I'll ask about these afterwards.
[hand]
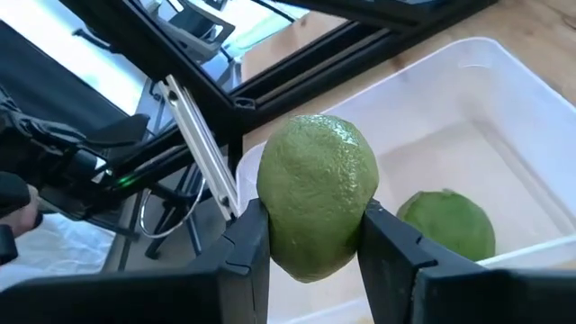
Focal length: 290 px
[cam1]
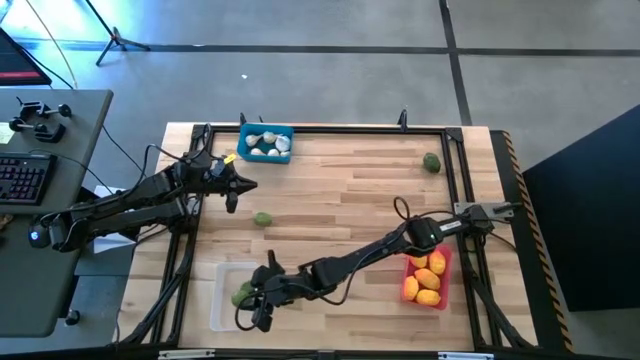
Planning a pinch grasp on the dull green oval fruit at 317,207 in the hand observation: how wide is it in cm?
3.6 cm
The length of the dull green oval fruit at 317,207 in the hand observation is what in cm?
5.5 cm
